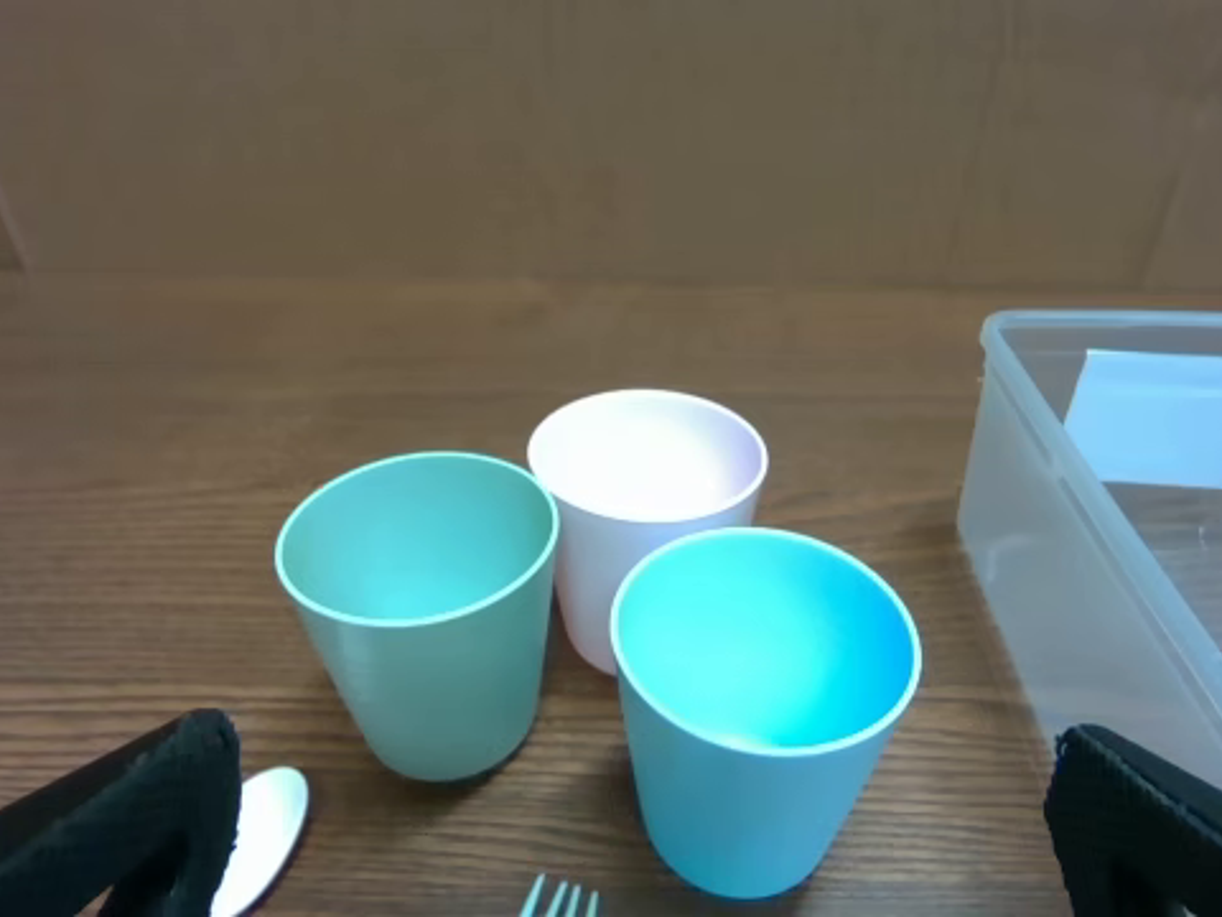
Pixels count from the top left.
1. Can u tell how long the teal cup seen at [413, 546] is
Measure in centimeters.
It measures roughly 10.0 centimetres.
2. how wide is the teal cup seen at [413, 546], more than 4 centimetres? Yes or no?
yes
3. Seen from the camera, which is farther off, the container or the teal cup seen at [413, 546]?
My answer is the container.
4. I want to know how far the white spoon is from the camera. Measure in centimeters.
The depth is 25.2 centimetres.
